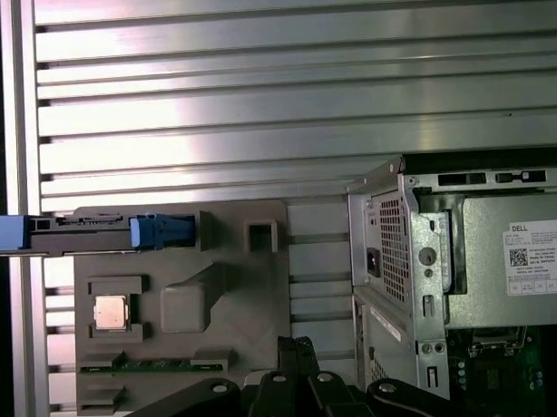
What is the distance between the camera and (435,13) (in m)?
0.374

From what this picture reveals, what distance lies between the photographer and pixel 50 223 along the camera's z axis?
214 mm

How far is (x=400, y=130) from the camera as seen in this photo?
1.216ft

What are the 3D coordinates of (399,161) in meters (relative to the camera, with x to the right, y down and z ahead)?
(0.067, -0.026, 0.199)

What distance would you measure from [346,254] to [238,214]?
117 millimetres

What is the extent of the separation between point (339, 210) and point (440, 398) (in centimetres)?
27.1

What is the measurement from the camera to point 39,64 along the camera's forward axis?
0.378m

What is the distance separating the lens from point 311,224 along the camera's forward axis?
367 millimetres

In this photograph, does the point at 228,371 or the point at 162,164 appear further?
the point at 162,164

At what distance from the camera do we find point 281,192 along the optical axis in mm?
369

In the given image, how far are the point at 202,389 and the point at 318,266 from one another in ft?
0.882

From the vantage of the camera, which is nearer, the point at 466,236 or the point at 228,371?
the point at 466,236

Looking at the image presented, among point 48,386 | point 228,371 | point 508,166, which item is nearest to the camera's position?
point 508,166

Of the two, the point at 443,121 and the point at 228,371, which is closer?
the point at 228,371

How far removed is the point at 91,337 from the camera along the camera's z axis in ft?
1.134

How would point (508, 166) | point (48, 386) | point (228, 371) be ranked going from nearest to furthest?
point (508, 166) < point (228, 371) < point (48, 386)

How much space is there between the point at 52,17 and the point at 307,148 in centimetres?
30.6

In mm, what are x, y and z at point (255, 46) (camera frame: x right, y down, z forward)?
(-24, -169, 375)

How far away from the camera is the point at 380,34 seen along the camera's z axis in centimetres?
37.4

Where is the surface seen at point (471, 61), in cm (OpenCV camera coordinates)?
(20.0, -15.3, 37.3)

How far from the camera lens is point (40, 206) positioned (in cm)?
37.1

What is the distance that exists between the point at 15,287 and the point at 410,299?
0.387 m

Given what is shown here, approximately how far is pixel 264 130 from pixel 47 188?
235 millimetres
